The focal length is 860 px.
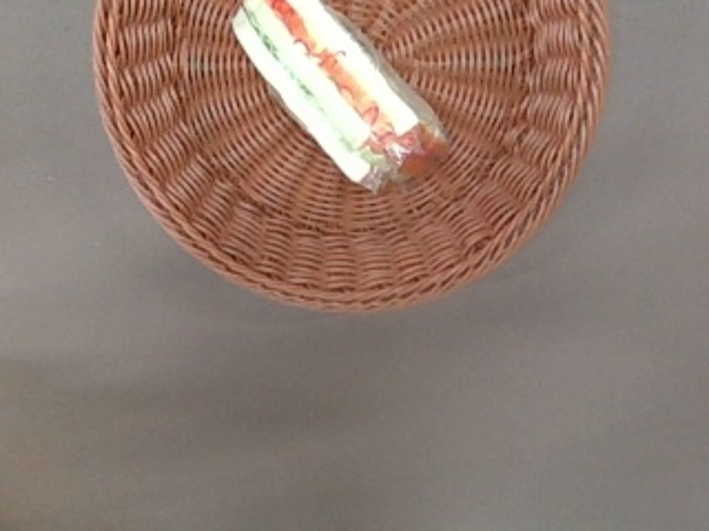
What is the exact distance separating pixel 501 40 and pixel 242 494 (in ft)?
1.23

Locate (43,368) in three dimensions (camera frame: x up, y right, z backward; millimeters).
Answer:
(-75, -226, -619)

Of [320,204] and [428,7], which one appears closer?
[428,7]

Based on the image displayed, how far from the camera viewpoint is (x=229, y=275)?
53.7 centimetres

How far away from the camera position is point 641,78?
1.793ft

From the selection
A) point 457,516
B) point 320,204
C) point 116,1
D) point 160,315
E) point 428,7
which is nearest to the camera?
point 116,1

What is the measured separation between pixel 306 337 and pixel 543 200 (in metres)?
0.19

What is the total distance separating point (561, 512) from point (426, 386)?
0.488 ft

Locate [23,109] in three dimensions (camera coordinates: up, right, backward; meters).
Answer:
(0.101, -0.215, -0.564)

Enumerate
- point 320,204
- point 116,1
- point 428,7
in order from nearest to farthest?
point 116,1
point 428,7
point 320,204

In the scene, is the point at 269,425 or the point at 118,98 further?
the point at 269,425

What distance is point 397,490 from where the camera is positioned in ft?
2.10

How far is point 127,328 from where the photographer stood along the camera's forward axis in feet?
1.99

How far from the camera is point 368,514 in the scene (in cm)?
64.7

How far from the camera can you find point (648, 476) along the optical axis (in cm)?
63.0

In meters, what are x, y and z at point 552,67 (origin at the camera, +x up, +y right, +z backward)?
(0.117, 0.118, -0.518)

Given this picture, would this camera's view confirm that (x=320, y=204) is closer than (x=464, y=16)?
No

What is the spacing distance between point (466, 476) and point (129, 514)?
261mm

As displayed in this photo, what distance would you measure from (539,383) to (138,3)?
36.4 centimetres

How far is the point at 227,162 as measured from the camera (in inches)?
21.97

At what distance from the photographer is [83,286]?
599mm

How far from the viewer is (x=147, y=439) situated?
63.4cm

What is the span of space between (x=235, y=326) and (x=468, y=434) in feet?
0.61
